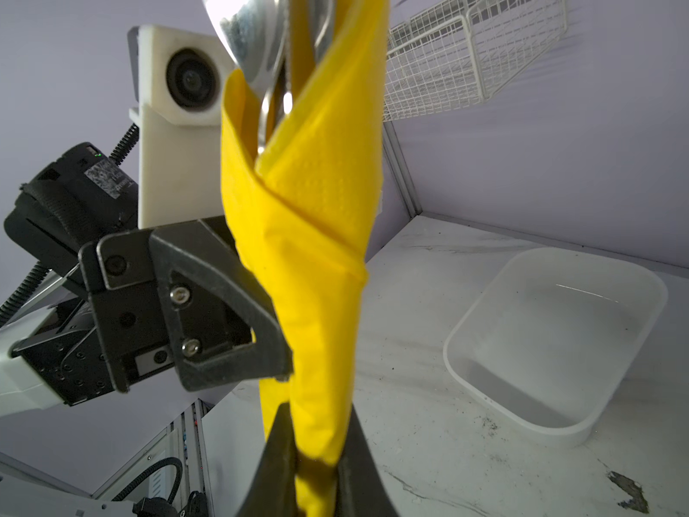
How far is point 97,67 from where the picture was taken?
1.389 ft

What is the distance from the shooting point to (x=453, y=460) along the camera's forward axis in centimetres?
38.9

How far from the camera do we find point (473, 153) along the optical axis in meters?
0.601

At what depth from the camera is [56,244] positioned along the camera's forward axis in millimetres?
166

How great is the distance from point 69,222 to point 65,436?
26.33 inches

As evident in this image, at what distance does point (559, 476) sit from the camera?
0.343 m

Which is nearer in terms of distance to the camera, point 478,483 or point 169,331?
point 169,331

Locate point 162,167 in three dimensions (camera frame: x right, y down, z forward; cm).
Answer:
(-8.2, -3.8, 12.1)

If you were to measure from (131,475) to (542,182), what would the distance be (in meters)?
0.974

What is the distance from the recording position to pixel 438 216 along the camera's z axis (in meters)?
0.790

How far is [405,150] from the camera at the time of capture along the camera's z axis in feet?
2.438

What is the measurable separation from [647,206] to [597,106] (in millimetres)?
148

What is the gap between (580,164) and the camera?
47.2cm

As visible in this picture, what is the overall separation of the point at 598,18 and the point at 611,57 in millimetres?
44

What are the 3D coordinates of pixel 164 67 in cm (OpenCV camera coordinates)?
(-7.1, -7.0, 10.5)

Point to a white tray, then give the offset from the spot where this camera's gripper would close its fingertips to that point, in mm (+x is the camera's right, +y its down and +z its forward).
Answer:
[553,416], offset (256, 127, 283)

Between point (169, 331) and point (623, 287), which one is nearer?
point (169, 331)

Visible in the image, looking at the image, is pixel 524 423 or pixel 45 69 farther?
pixel 45 69
